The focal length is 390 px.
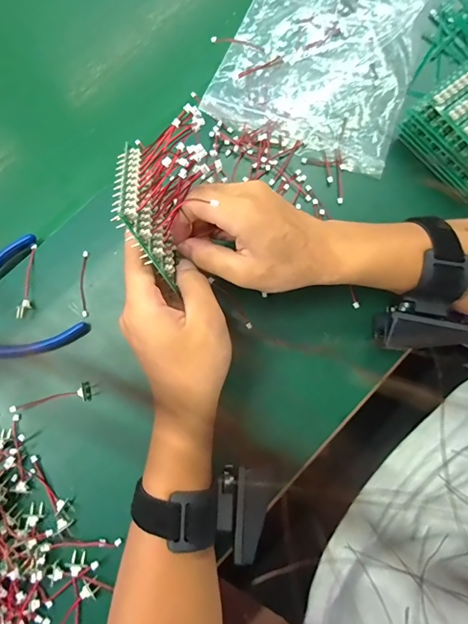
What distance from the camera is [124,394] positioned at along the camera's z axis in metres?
0.335

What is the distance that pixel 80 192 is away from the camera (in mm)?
370

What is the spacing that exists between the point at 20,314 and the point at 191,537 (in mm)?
221

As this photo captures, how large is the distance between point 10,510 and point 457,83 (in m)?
0.518

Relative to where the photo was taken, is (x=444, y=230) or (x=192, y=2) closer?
(x=444, y=230)

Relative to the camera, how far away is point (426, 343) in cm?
30.5

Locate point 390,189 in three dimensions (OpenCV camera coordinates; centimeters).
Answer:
(14.3, -11.2, 35.1)

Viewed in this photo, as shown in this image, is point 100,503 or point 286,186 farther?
point 286,186

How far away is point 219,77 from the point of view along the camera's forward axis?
1.154ft

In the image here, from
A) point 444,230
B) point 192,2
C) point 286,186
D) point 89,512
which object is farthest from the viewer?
point 192,2

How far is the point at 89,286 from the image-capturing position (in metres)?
0.340

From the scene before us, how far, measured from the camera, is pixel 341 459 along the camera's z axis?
1.651 ft

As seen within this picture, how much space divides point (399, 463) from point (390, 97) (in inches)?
15.47

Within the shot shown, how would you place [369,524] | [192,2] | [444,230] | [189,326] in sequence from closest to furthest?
[189,326] < [444,230] < [192,2] < [369,524]

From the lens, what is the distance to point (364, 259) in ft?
0.905

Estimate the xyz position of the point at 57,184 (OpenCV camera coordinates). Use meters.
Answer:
(-0.170, -0.124, 0.372)

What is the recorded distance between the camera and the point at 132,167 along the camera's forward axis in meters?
0.258

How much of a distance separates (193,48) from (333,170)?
0.186 metres

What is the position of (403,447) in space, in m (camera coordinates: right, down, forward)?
(0.198, 0.157, 0.462)

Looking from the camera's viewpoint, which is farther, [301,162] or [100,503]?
[301,162]

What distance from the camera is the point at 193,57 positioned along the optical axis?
1.221 ft

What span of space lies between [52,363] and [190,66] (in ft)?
1.010

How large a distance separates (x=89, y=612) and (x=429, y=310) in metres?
0.345
